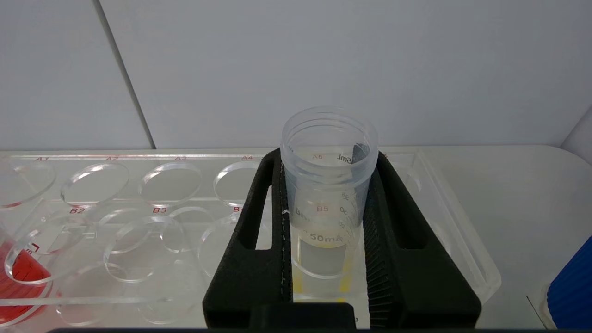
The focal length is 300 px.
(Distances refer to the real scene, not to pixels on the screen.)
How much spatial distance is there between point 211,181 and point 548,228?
0.251 meters

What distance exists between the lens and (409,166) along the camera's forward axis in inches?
10.47

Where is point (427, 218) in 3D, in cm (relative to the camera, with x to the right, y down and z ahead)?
(9.6, 3.6, 22.3)

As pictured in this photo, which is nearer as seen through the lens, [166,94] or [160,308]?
[160,308]

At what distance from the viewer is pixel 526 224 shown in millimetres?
219

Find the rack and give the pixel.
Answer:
(161, 203)

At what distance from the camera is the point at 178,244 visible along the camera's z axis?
0.183 meters

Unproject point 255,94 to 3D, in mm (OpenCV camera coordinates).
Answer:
(-35, -63, 251)

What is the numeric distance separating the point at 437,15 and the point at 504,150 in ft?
0.503

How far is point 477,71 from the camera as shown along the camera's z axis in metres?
0.244

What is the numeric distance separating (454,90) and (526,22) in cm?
6.4

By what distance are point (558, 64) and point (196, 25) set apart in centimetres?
28.5

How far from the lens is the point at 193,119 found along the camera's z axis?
264 mm

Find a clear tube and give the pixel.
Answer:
[328,134]

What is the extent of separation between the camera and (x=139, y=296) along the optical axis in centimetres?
16.3

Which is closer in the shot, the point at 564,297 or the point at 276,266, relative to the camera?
the point at 276,266

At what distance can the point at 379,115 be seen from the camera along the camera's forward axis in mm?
268

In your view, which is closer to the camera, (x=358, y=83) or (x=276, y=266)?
(x=276, y=266)

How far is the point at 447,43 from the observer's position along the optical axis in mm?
228
